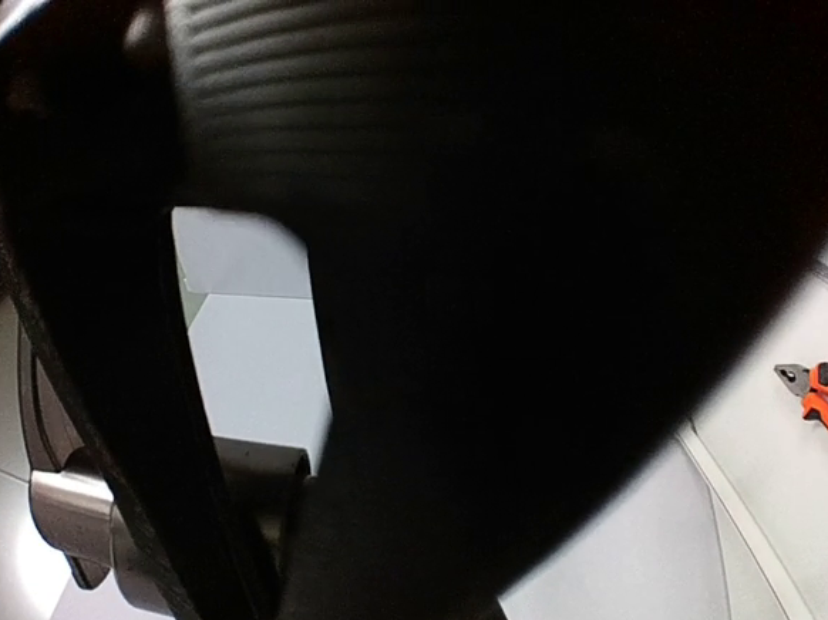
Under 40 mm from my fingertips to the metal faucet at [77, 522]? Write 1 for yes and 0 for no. 0
